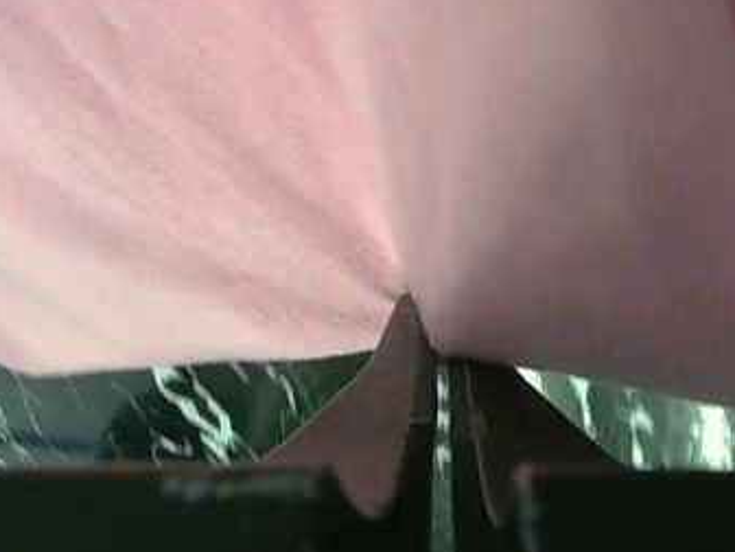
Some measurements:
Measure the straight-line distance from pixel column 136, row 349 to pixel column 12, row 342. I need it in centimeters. about 4.5cm
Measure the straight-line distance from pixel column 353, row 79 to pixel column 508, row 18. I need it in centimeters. about 3.3cm
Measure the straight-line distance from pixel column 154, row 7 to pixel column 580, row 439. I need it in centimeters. about 9.7cm
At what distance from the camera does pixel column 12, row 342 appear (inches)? about 9.3in
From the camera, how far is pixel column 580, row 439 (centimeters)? about 8.7cm
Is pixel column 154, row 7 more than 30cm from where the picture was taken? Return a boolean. false
